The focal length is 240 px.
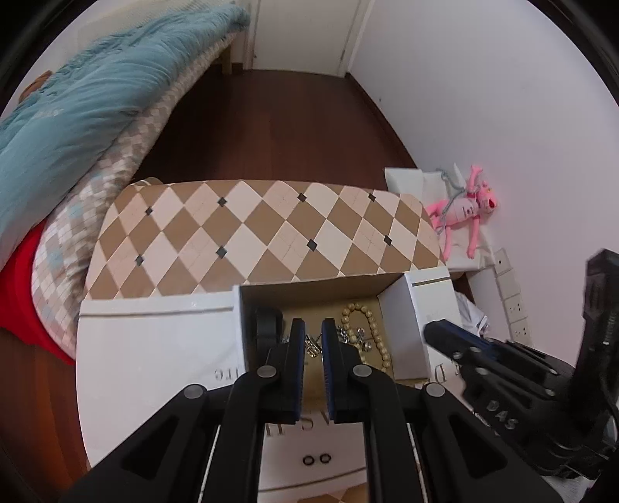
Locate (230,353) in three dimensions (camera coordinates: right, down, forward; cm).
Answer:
(-9.0, 10.1, 24.1)

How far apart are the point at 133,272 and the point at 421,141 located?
1.279 meters

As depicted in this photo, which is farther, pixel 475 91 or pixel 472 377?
pixel 475 91

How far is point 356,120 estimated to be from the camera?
135.6 cm

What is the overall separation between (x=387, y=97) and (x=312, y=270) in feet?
4.972

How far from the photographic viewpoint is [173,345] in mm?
229

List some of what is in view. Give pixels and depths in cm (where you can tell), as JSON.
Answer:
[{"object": "white cardboard box", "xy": [406, 329], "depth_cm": 24.2}, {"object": "small silver earring", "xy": [312, 346], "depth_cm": 26.1}, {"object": "wooden bead bracelet", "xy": [373, 335]}, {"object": "teal blanket", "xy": [77, 105]}, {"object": "black band", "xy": [267, 323]}, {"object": "brown checked cover", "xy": [271, 232], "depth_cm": 31.9}]

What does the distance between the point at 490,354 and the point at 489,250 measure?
0.780 m

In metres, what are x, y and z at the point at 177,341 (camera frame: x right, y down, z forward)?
(-0.154, 0.091, 0.232)

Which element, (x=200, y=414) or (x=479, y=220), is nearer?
(x=200, y=414)

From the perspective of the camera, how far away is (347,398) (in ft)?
0.218

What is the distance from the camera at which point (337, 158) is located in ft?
3.691

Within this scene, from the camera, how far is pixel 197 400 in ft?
0.179

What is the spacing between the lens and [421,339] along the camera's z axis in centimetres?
21.5

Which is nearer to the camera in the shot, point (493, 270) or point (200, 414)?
point (200, 414)

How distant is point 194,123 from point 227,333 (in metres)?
1.331

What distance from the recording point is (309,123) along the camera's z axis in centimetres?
122.9

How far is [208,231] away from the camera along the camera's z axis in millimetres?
301
